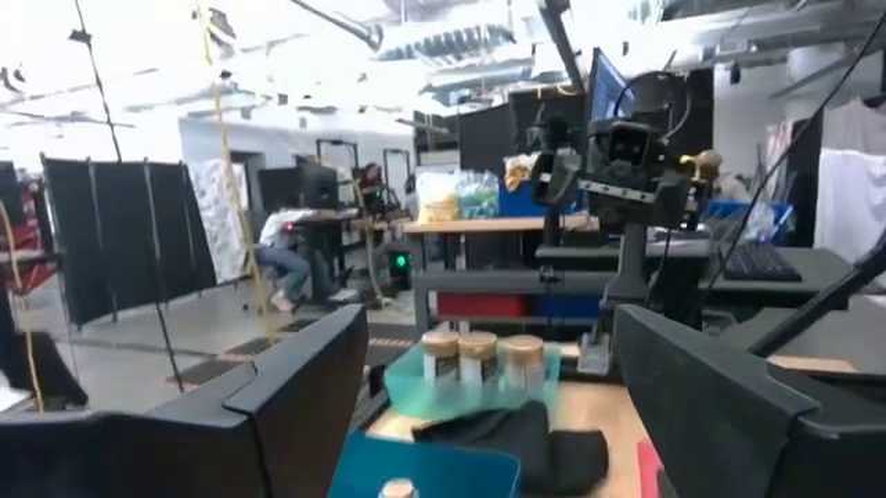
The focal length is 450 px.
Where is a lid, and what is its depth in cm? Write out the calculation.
Pixel: (438, 339)
Endpoints: (422, 343), (457, 343)
Span in the image = 457 - 422 = 35 px
Physical span ≈ 5.3 cm
Distance from the camera = focal length × physical span / span in the image = 450 × 5.3 / 35 = 68.1 cm
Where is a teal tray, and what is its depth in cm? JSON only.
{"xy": [445, 400], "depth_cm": 65.4}
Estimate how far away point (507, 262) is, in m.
2.526
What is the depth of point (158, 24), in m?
4.165
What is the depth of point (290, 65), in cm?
510.4
